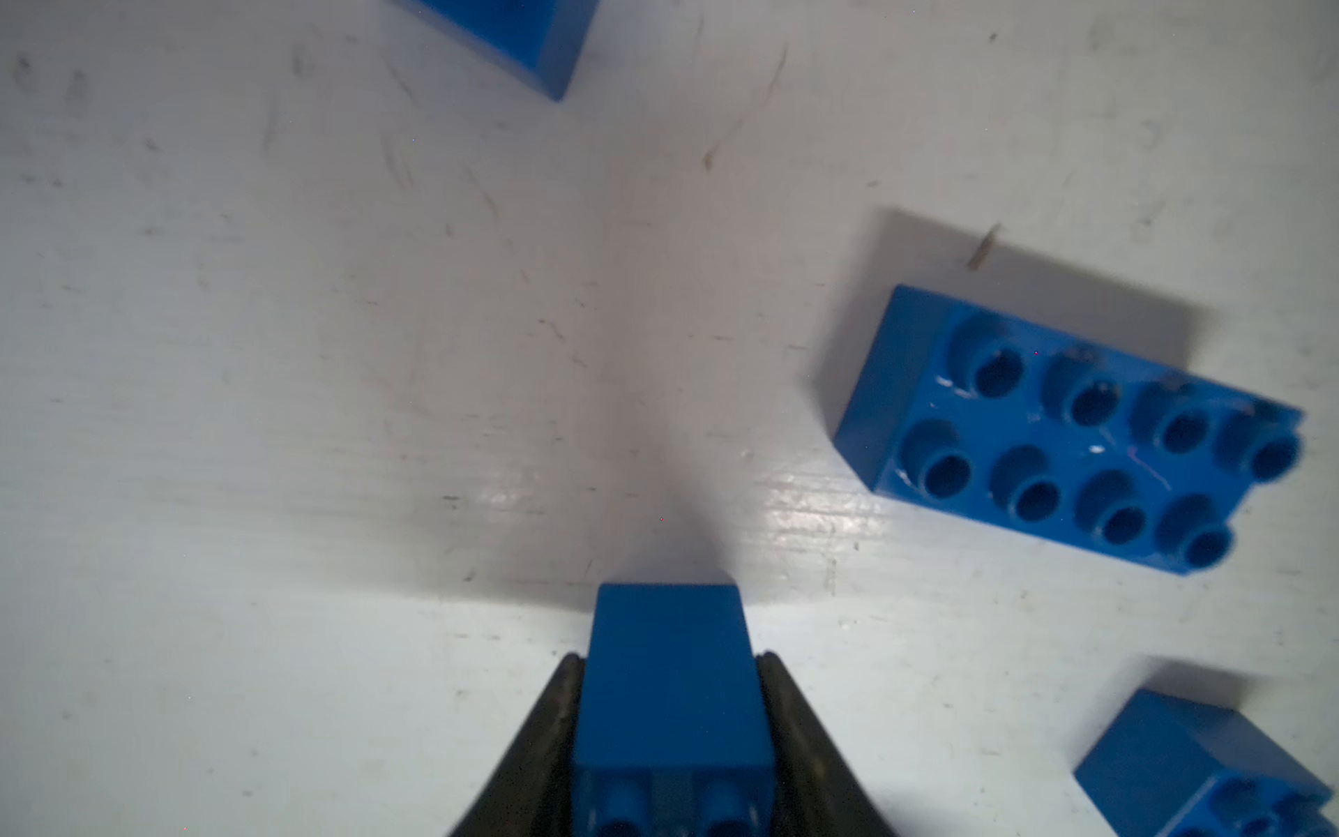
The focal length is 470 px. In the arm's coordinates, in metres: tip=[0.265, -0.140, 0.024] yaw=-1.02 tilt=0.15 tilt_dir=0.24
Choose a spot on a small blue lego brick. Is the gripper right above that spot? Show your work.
Small blue lego brick: at (670, 688)
Where the gripper would land: (666, 674)
Error right in the image ≈ 0.000 m
Error up in the image ≈ 0.009 m, ignoring height (the point only appears below the landing spot because of the viewpoint)
Image right, in the arm's axes = (cos(yaw), sin(yaw)) = (cos(-1.02), sin(-1.02)) = (0.523, -0.852)
Image up, in the arm's axes = (-sin(yaw), cos(yaw)) = (0.852, 0.523)
Move = error right × image right + error up × image up = 0.000 × (0.523, -0.852) + 0.009 × (0.852, 0.523) = (0.008, 0.005) m
Target = tip + move = (0.265, -0.140) + (0.008, 0.005) = (0.273, -0.135) m
Distance to move = √(0.008² + 0.005²) = 0.009 m
Lined up (within 0.02 m)? 0.009 < 0.02, so yes
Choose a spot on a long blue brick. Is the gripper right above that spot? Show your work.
Long blue brick: at (1072, 428)
Where the gripper would land: (666, 674)
Error right in the image ≈ 0.061 m
Error up in the image ≈ 0.053 m
Image right, in the arm's axes = (cos(yaw), sin(yaw)) = (cos(-1.02), sin(-1.02)) = (0.523, -0.852)
Image up, in the arm's axes = (-sin(yaw), cos(yaw)) = (0.852, 0.523)
Move = error right × image right + error up × image up = 0.061 × (0.523, -0.852) + 0.053 × (0.852, 0.523) = (0.077, -0.024) m
Target = tip + move = (0.265, -0.140) + (0.077, -0.024) = (0.342, -0.164) m
Distance to move = √(0.077² + (-0.024)²) = 0.081 m
Lined up (within 0.02 m)? 0.081 ≥ 0.02, so no
